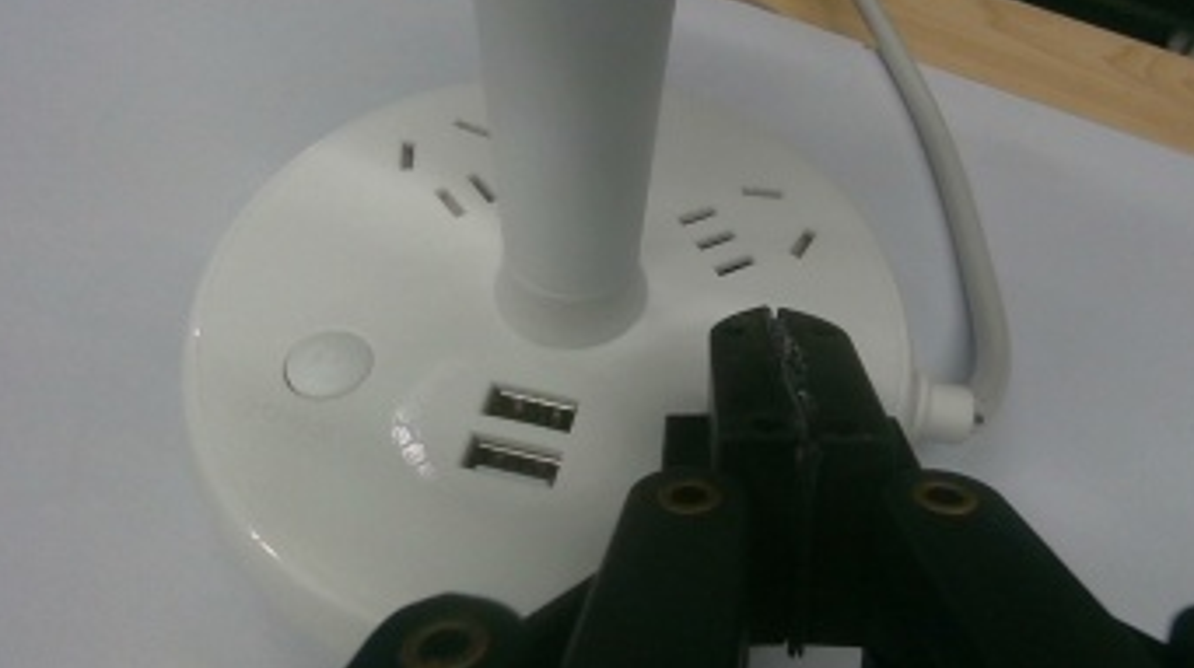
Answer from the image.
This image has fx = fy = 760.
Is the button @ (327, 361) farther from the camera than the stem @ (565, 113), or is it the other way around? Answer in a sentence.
Of the two, the button @ (327, 361) and the stem @ (565, 113), the farther is the button.
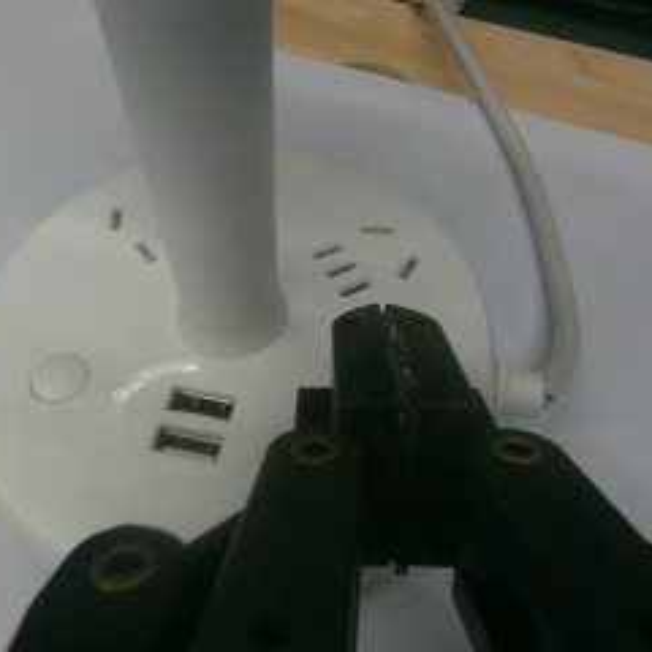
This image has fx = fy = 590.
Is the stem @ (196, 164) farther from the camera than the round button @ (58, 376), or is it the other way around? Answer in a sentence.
Of the two, the stem @ (196, 164) and the round button @ (58, 376), the farther is the round button.
